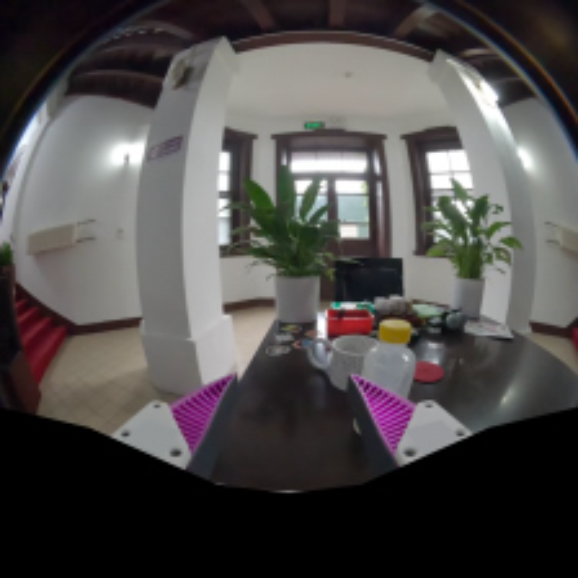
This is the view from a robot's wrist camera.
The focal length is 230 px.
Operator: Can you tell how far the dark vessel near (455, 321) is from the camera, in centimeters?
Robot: 56
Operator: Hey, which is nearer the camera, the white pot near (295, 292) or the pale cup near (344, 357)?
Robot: pale cup
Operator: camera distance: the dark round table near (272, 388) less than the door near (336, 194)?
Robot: yes
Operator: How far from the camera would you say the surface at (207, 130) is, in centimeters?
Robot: 122
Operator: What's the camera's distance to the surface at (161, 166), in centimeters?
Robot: 110
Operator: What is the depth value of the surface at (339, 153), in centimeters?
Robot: 351
